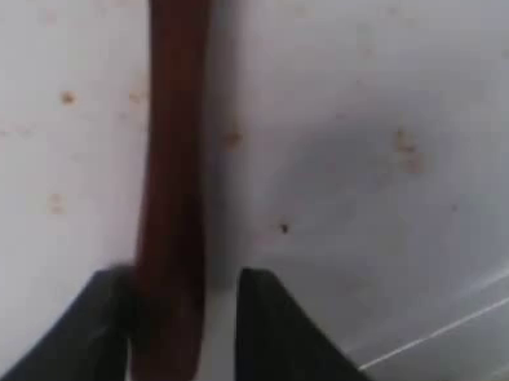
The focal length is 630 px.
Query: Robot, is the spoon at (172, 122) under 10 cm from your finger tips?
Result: Yes
